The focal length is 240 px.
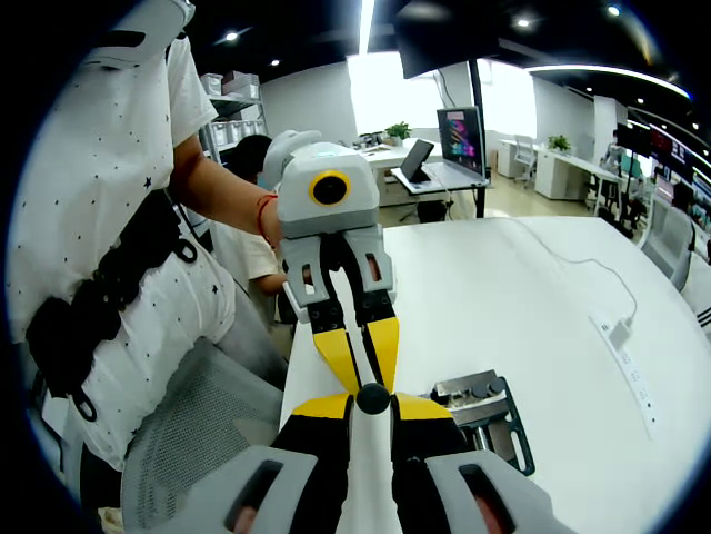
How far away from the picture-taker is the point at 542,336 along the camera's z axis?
0.311 meters

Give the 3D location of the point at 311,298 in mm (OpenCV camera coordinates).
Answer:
(-36, 11, 155)

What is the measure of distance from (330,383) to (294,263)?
0.722 ft

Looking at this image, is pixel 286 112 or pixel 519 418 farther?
pixel 286 112

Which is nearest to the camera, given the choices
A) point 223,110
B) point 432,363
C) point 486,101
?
point 432,363

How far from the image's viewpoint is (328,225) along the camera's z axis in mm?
175

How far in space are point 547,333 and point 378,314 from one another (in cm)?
34.7

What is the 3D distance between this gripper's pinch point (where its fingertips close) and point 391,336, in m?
0.038

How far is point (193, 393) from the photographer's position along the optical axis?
206 millimetres

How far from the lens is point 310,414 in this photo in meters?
0.080

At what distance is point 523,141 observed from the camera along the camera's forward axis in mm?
2726

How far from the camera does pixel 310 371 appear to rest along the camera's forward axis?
0.339 metres

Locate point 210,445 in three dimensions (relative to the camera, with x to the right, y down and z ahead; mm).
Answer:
(-189, 198, 188)

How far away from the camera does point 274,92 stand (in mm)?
2933

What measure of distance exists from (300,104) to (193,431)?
4.503 meters

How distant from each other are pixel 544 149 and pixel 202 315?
4.091 m

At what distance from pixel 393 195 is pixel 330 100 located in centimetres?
224.9

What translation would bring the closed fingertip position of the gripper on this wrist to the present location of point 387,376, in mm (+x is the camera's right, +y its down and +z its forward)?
(9, -4, 11)

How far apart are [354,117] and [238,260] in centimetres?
378.5

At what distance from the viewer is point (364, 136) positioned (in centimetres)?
319.9

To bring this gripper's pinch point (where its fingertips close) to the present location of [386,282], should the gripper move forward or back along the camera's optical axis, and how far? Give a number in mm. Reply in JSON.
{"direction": "forward", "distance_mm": 42}

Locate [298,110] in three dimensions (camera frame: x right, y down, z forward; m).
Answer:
(-1.185, -2.999, 3.194)

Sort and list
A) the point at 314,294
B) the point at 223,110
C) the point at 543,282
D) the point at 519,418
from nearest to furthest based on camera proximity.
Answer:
the point at 314,294 → the point at 519,418 → the point at 543,282 → the point at 223,110

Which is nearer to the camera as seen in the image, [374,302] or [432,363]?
[374,302]

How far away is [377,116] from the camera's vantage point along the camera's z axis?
3308 millimetres

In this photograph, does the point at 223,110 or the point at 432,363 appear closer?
the point at 432,363

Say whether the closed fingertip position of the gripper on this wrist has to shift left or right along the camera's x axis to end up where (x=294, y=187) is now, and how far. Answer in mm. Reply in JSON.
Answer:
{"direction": "left", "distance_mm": 51}
